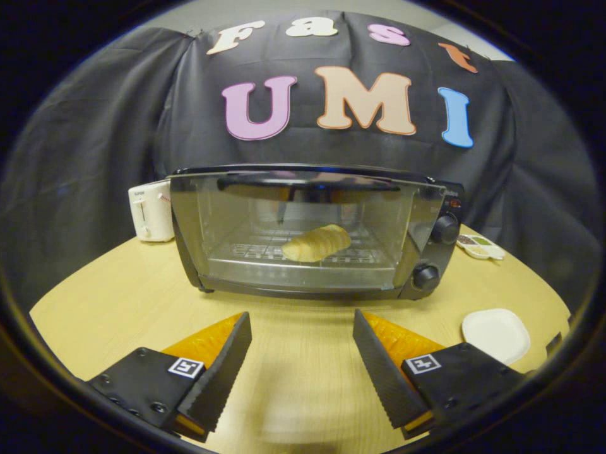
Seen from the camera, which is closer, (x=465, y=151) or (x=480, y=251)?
(x=480, y=251)

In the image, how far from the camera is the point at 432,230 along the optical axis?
199mm

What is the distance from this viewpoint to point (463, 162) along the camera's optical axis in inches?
23.71

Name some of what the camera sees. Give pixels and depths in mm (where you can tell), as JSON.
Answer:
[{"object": "white pop-up toaster", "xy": [150, 211], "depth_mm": 417}, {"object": "black toaster oven", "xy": [312, 230]}, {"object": "white empty plate", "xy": [495, 334]}, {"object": "dark handle", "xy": [306, 181], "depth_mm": 173}, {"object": "wooden table", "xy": [104, 296]}]

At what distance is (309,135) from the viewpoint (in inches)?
25.96

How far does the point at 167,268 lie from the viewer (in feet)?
1.133

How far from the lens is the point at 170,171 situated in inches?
30.61

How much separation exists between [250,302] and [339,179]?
0.754 ft

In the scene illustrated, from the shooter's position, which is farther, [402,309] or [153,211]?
[153,211]

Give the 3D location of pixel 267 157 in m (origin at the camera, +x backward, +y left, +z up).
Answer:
(-0.713, 0.128, 0.291)

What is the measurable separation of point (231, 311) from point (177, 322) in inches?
3.32

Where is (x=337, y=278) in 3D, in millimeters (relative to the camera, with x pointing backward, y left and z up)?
(-239, -41, -71)

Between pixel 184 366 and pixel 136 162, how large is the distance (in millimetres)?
969

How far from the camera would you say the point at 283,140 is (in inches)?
26.76

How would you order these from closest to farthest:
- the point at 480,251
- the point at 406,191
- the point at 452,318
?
the point at 406,191 → the point at 452,318 → the point at 480,251

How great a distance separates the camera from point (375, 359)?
8.8 cm

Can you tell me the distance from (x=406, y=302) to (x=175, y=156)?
1.009m

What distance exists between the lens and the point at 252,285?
247mm
